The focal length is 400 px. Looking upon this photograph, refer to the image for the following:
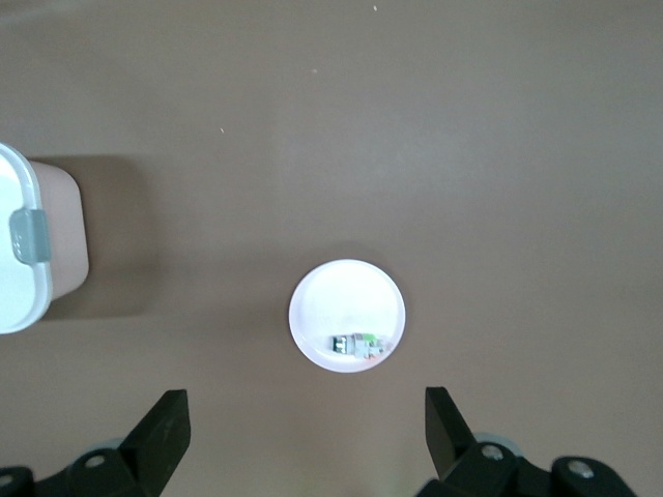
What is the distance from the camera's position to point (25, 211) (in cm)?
47.1

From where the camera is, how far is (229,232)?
0.63m

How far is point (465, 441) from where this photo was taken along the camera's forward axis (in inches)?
4.48

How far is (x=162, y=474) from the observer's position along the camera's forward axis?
12.6 centimetres

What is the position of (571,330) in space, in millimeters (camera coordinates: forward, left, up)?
(663, -395, -135)

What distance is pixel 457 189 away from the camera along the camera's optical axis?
0.63m

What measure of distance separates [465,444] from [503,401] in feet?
2.13

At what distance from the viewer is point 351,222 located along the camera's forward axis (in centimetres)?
63.5

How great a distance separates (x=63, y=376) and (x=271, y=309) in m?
0.37

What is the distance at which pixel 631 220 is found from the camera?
0.64 meters

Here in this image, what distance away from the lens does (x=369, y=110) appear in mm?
613

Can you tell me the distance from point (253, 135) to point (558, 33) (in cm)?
48.9

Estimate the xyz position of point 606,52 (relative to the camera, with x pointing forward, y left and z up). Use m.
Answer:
(0.606, -0.416, 0.302)

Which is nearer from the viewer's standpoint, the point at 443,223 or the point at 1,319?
the point at 1,319

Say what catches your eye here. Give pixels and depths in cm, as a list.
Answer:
- pink plate (342,295): 64.6 cm

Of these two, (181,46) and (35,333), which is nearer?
(181,46)

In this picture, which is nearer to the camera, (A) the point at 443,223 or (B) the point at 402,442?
(A) the point at 443,223

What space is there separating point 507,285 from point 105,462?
25.44 inches
